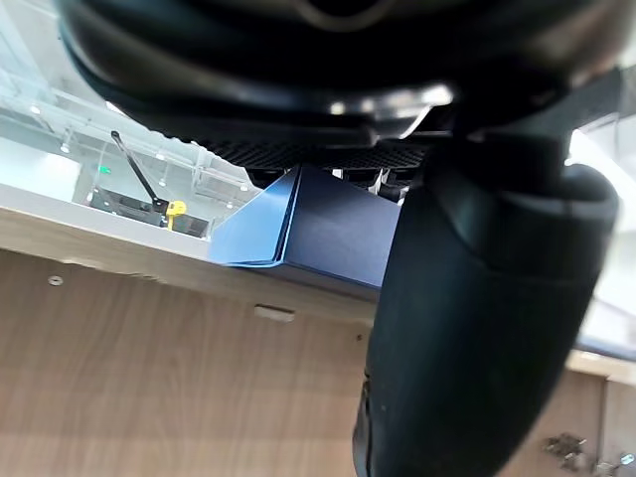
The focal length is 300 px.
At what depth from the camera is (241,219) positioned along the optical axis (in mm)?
115

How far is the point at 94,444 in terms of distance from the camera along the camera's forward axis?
0.273 meters

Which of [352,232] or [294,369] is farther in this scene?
[294,369]

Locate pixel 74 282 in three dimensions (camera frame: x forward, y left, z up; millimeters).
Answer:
(271, 235, -27)

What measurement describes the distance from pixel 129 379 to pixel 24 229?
207 mm

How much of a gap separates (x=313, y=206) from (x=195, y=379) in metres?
0.313

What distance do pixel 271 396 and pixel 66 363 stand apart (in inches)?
8.11

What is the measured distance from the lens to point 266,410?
1.169 feet

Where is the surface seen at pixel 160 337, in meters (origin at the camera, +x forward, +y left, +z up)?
(0.305, 0.175, -0.087)

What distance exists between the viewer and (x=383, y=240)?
96 millimetres

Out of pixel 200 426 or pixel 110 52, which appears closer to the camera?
pixel 110 52

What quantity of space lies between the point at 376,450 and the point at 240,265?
7.6 cm

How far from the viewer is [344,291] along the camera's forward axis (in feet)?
0.379

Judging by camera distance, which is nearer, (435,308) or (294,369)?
(435,308)

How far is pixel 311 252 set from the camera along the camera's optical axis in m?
0.084

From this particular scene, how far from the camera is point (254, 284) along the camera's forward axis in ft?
0.545

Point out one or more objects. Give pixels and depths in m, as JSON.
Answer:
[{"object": "folder", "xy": [328, 234], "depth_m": 0.087}]

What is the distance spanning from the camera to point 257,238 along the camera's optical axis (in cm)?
9.6
